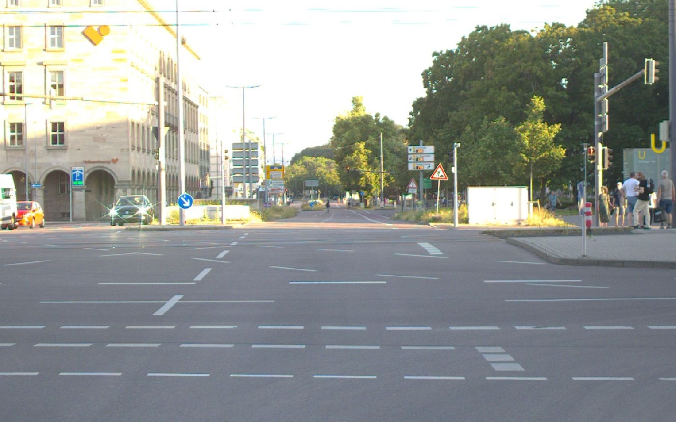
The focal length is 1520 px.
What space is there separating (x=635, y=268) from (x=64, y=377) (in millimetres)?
14760

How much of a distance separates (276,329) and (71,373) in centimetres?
407

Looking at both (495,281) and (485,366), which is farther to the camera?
(495,281)

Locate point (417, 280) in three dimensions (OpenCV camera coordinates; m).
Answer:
(1.22, 1.06, 23.41)

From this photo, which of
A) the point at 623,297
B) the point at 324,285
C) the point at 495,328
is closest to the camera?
the point at 495,328

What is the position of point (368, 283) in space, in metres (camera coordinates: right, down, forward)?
(0.45, 1.08, 22.70)

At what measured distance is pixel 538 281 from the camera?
22.8 metres

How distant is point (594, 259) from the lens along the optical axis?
26.0 meters

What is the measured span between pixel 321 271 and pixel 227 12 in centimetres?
1227

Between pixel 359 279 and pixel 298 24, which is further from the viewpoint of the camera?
pixel 298 24

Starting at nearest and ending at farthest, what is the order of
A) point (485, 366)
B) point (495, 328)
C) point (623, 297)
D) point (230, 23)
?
point (485, 366) → point (495, 328) → point (623, 297) → point (230, 23)

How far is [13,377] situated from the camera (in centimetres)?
1222

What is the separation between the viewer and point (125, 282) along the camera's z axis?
23.2m

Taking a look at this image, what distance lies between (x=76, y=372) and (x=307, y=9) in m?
24.2

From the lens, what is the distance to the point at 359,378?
40.6 feet

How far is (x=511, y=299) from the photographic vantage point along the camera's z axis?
19.9 meters

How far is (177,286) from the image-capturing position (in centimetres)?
2238

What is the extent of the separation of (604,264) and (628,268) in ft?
2.05

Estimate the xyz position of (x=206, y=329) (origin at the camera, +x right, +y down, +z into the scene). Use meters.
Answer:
(-1.41, 1.26, 16.26)

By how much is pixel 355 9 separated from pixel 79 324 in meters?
20.7

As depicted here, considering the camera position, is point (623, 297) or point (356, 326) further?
point (623, 297)

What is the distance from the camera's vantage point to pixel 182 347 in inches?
572

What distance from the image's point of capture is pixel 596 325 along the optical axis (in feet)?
54.9
